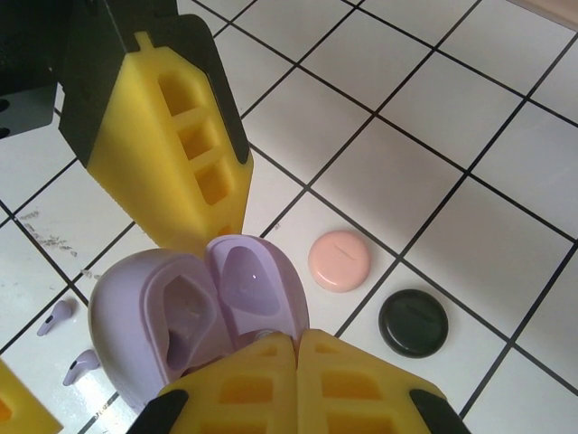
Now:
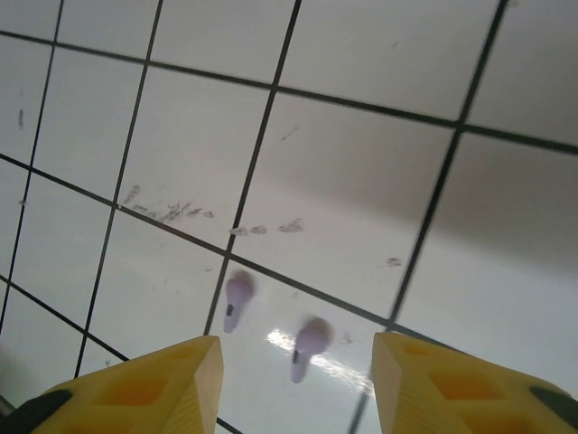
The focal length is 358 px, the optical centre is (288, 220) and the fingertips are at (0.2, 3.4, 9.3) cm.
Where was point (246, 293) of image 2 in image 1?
[66, 313]
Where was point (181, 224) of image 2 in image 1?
[52, 251]
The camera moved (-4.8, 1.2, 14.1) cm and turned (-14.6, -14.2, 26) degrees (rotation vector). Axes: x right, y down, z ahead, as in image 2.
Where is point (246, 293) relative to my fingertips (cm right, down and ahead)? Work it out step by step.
In image 1: (66, 313)
Lens distortion: small
Corrected for the turn = (66, 313) rotated by (14.6, 14.2, -26) degrees = (214, 274)
Parallax in x = 214 - 246 = -32 px
Pixels from centre = 214 - 288 = -74 px
Depth = (focal length * move right - pixels from centre * move ahead) / parallax = (358 * (-4.8) - (-74) * 14.1) / (-32) = (-1718.4 - (-1043.4)) / (-32) = -675 / (-32) = 21.1 cm
Right of the camera = (x - centre x) * depth / focal length = (246 - 288) * 21.1 / 358 = -2.5 cm
Down from the camera = (y - centre y) * depth / focal length = (293 - 220) * 21.1 / 358 = 4.3 cm
Offset = (right, down, depth) - fingertips = (-2.5, 4.3, 21.1) - (0.2, 3.4, 9.3) = (-2.7, 0.9, 11.8) cm
Between the fingers? no
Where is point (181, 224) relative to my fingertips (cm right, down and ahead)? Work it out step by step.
In image 1: (52, 251)
Lens distortion: small
Corrected for the turn = (52, 251) rotated by (14.6, 14.2, -26) degrees = (177, 233)
Parallax in y = 233 - 224 = 9 px, too small to triangulate
Depth by eye: about 22.7 cm
Right of the camera = (x - centre x) * depth / focal length = (181 - 288) * 22.7 / 358 = -6.8 cm
Down from the camera = (y - centre y) * depth / focal length = (224 - 220) * 22.7 / 358 = 0.3 cm
Offset = (right, down, depth) - fingertips = (-6.8, 0.3, 22.7) - (0.2, 3.4, 9.3) = (-7.0, -3.1, 13.4) cm
Between the fingers? no
